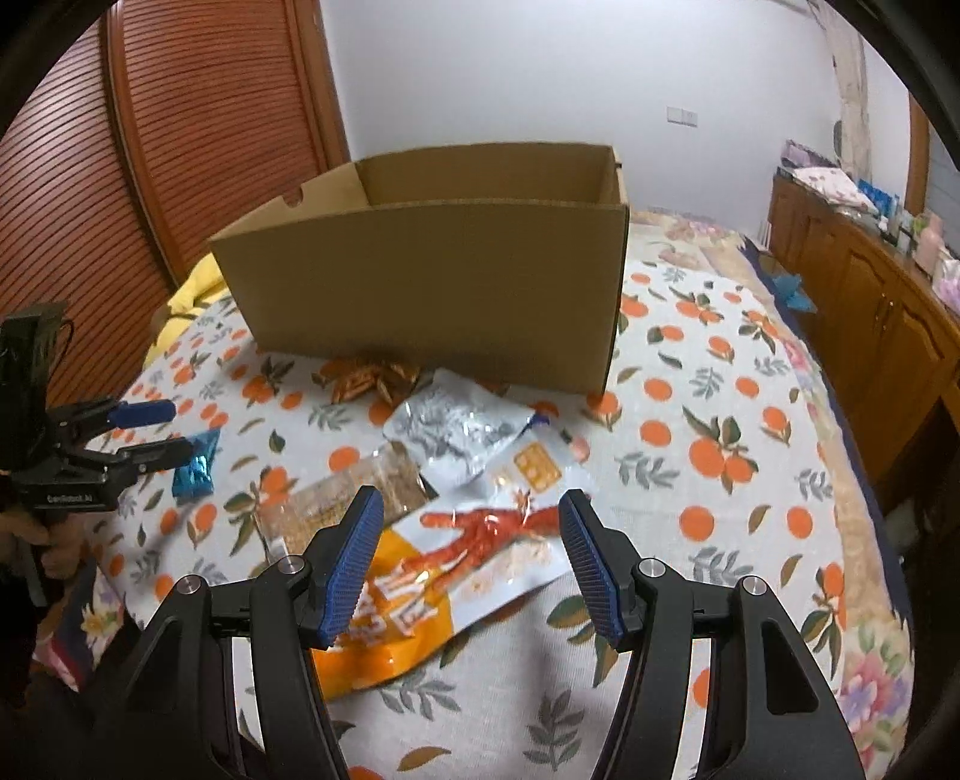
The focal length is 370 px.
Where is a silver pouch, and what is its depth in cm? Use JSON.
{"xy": [456, 432], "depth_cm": 19.2}
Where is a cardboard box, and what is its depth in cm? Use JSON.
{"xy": [432, 282], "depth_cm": 19.8}
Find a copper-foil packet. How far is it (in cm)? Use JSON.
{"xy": [375, 378], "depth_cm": 23.9}
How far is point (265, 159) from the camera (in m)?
0.83
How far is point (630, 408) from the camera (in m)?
0.22
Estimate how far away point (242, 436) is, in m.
0.24
